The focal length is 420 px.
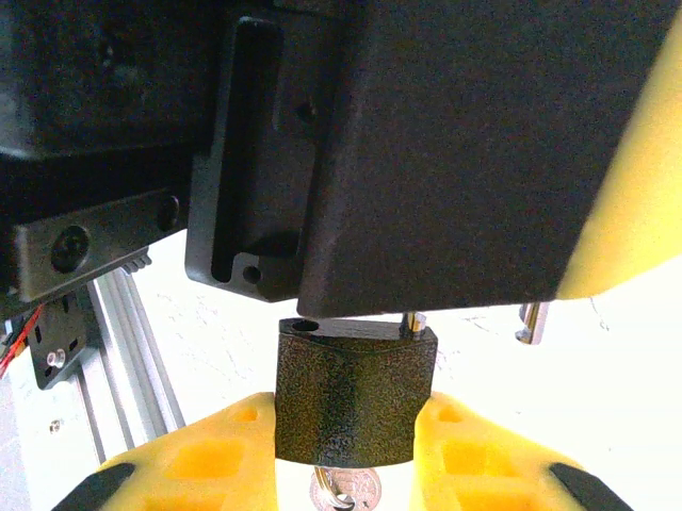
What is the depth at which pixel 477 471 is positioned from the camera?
73 mm

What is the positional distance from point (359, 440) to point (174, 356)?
21.2 cm

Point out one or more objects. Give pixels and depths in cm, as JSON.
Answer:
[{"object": "key", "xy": [342, 491], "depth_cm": 9.7}, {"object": "shackle", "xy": [412, 320], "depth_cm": 8.7}, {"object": "dark padlock", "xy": [357, 378], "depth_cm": 8.0}]

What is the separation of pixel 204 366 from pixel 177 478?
0.198 metres

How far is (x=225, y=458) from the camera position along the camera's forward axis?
71 mm

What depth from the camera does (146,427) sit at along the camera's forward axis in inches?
10.38

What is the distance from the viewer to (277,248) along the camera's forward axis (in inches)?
2.67

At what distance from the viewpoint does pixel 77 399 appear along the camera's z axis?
30.3cm

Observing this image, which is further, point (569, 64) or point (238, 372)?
point (238, 372)

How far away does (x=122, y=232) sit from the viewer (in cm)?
5.9

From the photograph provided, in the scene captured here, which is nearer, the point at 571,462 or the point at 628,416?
the point at 571,462

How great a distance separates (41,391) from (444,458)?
0.370 metres

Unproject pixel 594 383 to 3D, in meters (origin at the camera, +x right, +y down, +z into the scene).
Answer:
(0.093, 0.046, 0.153)

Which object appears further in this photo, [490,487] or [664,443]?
[664,443]

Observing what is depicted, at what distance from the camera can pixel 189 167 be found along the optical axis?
6.8cm

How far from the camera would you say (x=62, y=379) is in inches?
12.27

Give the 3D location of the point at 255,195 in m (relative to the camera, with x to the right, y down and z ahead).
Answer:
(-0.013, -0.010, 0.065)

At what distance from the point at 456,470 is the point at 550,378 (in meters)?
0.107
